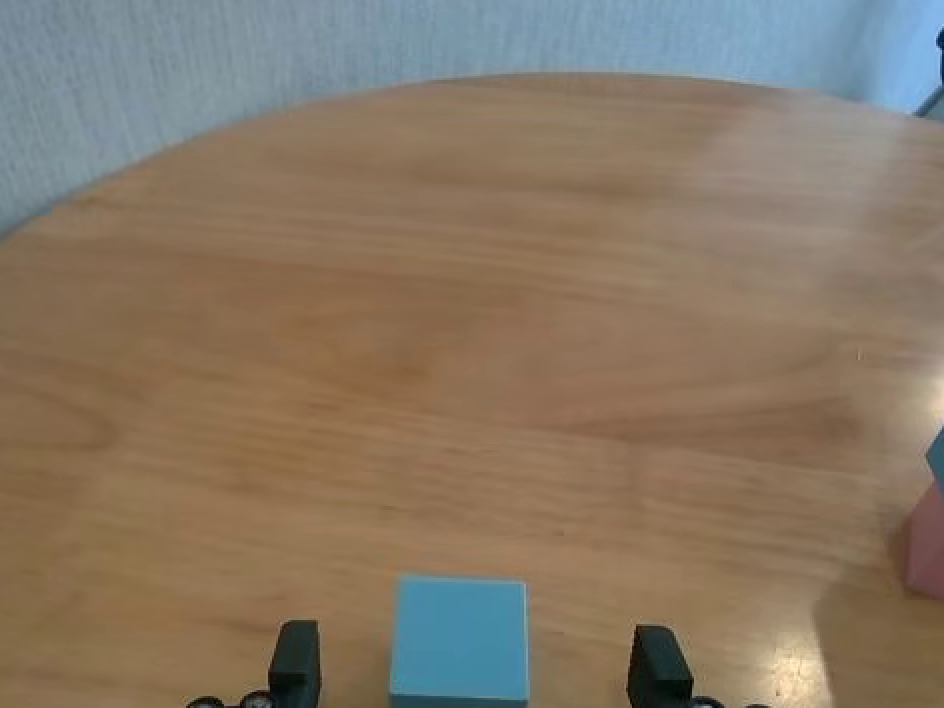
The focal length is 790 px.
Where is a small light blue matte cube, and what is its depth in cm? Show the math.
Pixel: (461, 645)
Opposite edges: (393, 663), (529, 669)
Size in pixels = √((529 − 393)² + (669 − 663)²) = 136 px
True size ≈ 2.9 cm
Distance = focal length × true size ÷ size in pixels = 790 × 2.9 ÷ 136 = 16.8 cm
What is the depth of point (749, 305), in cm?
30.9
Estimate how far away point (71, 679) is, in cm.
20.0
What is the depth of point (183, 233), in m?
0.346
